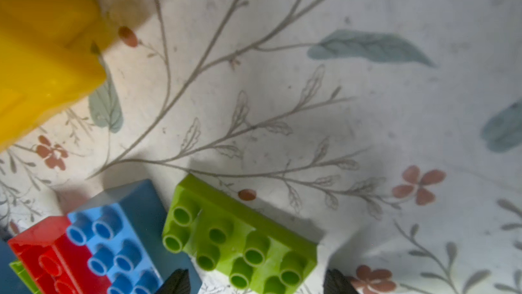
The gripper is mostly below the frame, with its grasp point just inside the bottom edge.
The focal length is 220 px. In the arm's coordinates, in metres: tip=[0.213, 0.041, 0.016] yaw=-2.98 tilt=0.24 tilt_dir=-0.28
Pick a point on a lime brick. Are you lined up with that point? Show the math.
Lime brick: at (240, 240)
Going straight down, the gripper lands at: (260, 282)
Gap right in the picture ≈ -0.009 m
Gap up in the picture ≈ 0.020 m
Picture right, in the arm's axes = (cos(yaw), sin(yaw)) = (cos(-2.98), sin(-2.98)) = (-0.987, -0.161)
Picture up, in the arm's axes = (-sin(yaw), cos(yaw)) = (0.161, -0.987)
Move = gap right · picture right + gap up · picture up = -0.009 · (-0.987, -0.161) + 0.020 · (0.161, -0.987) = (0.012, -0.018) m
Goal = tip + move = (0.213, 0.041) + (0.012, -0.018) = (0.225, 0.023) m
Distance to move = √(0.012² + (-0.018)²) = 0.022 m
Lined up (within 0.02 m)? 0.022 ≥ 0.02, so no
